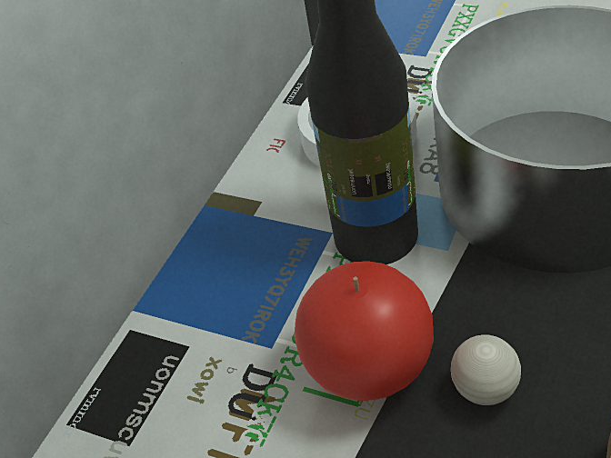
sensor-to-pot located at (568, 116) distance:
62.5 cm
the point at (269, 450) / the pot located at (568, 116) distance:
34.5 cm
closest between the point at (54, 275) and the point at (495, 26):
The point at (495, 26)
